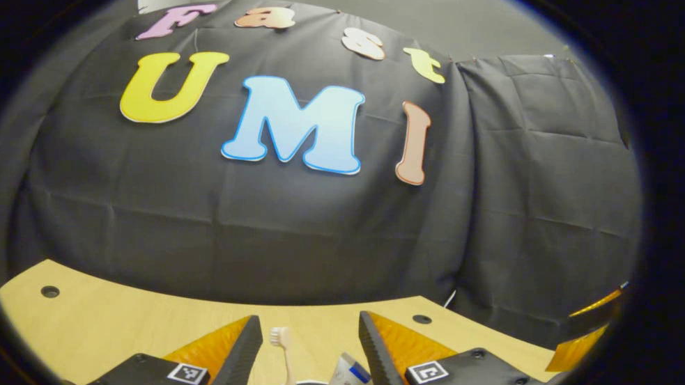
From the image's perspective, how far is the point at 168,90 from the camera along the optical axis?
1.603 feet

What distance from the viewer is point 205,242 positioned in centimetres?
52.2

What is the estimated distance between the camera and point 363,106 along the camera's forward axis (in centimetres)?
78.8

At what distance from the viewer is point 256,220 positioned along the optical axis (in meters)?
0.597

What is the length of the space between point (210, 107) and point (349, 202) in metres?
0.570

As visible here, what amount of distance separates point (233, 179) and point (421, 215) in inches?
27.66

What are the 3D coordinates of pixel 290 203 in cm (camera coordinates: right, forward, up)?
(-15.4, 64.7, -3.6)

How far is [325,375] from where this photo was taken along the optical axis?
0.270 metres

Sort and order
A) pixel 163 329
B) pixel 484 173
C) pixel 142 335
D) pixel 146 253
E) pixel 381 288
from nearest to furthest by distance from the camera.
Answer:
pixel 142 335 → pixel 163 329 → pixel 146 253 → pixel 381 288 → pixel 484 173

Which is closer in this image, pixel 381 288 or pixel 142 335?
pixel 142 335

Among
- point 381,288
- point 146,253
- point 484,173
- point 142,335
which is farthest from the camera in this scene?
point 484,173

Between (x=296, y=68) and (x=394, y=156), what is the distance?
0.512 meters

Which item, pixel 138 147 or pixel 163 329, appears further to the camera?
pixel 138 147

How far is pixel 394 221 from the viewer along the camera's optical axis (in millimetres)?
786

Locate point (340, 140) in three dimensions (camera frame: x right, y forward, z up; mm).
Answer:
(-3, 732, 197)

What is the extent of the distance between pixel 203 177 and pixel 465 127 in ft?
3.871

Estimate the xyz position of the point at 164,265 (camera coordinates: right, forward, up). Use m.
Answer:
(-0.501, 0.452, -0.225)

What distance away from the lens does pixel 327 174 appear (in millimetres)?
707

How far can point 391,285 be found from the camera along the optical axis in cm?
77.3

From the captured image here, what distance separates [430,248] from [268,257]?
2.166 ft

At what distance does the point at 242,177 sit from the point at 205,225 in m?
0.189

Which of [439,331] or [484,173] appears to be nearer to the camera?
[439,331]

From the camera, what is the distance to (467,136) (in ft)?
3.252
